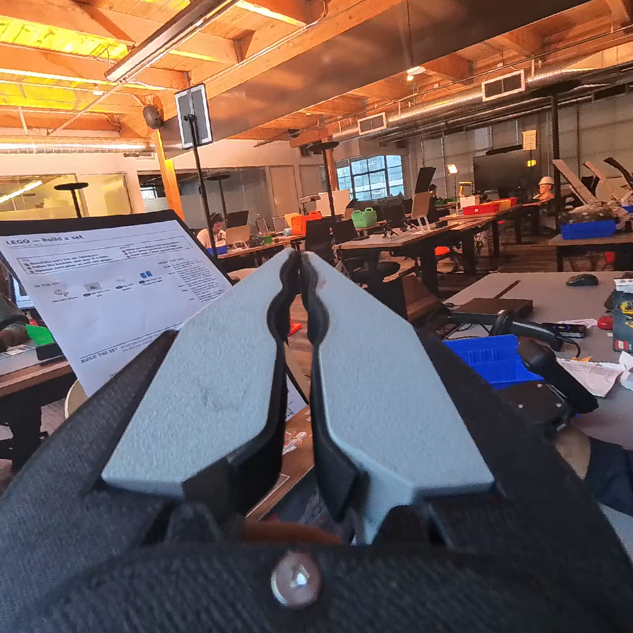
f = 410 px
depth separation the propped sheet near column 108, row 291 to the surface at column 493, row 8 = 2.9 m
point-to-point distance the surface at column 46, row 12–the propped sheet near column 108, row 291 = 4.7 m
the surface at column 46, row 12 range from camera = 3.6 m
